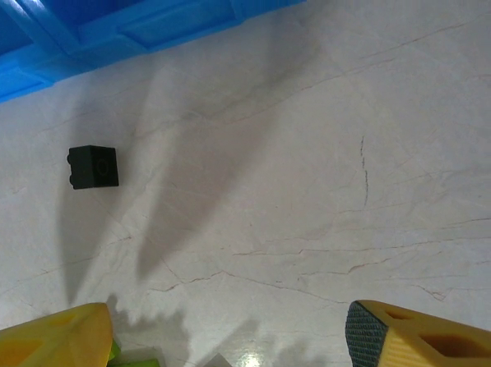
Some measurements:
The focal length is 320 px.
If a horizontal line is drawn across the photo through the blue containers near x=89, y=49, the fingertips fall below it.
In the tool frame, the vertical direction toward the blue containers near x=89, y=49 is up.
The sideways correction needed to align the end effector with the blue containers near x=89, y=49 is 9.0cm left.
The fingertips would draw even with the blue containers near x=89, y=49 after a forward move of 16.1cm.
